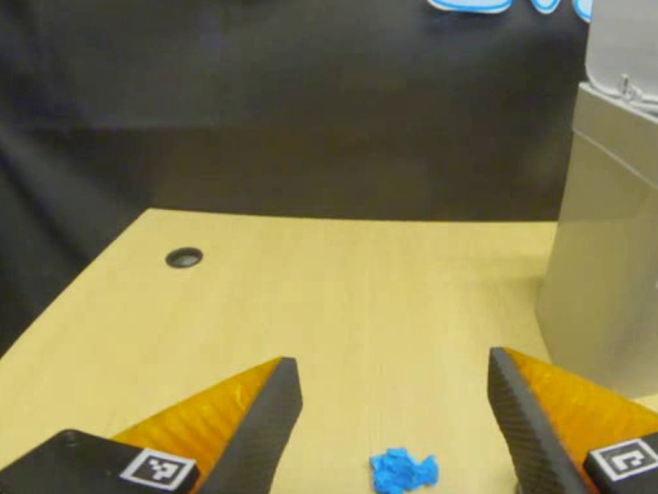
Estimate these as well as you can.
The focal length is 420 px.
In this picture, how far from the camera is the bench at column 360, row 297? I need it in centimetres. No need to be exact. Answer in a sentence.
Its depth is about 52 centimeters.
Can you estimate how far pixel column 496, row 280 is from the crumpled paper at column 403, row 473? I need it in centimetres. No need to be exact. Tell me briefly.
Looks like 34 centimeters.
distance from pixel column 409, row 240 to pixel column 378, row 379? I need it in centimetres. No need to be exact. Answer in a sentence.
I get 30 centimeters.
